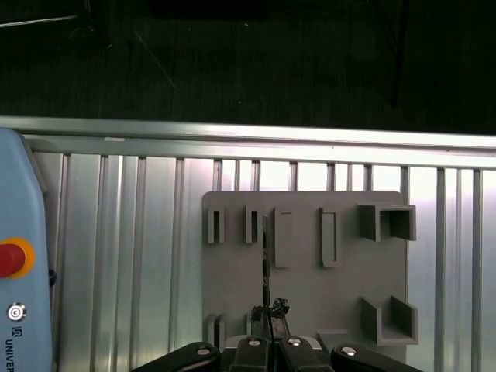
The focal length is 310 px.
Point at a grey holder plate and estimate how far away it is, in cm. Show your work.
Pixel: (338, 244)
Opposite edges: (203, 275), (406, 275)
Span in pixels = 406 − 203 = 203 px
Real span ≈ 20.9 cm
Distance from the camera = focal length × real span / span in pixels = 310 × 20.9 / 203 = 31.9 cm
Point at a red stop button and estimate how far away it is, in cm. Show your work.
Pixel: (12, 256)
Opposite edges: (12, 244), (12, 273)
Span in pixels = 273 − 244 = 29 px
Real span ≈ 2.5 cm
Distance from the camera = focal length × real span / span in pixels = 310 × 2.5 / 29 = 26.7 cm
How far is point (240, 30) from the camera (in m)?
1.11
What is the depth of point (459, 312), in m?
0.32
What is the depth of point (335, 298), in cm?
31.2
